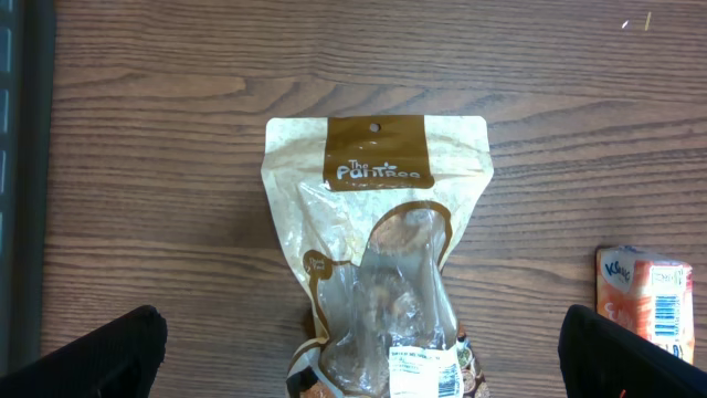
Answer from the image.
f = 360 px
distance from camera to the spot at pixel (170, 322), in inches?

10.2

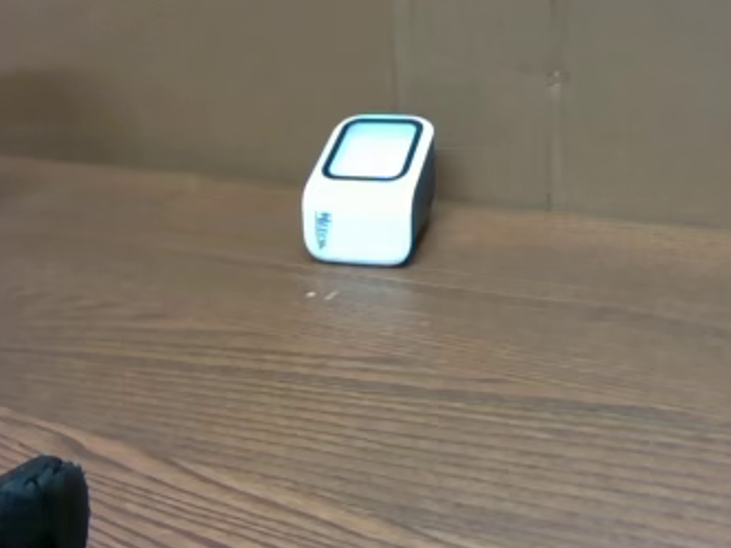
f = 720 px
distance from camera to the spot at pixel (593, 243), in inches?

22.5

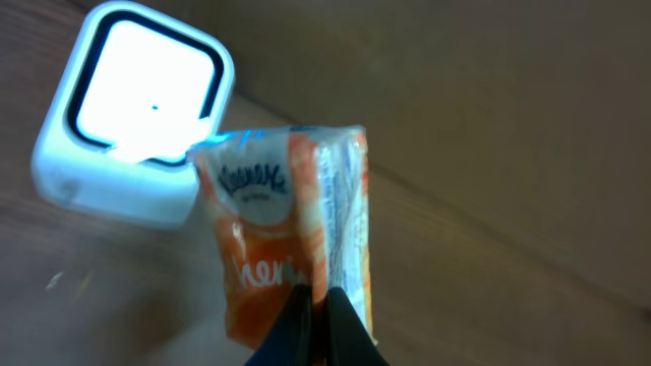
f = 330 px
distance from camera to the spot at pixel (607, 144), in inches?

12.4

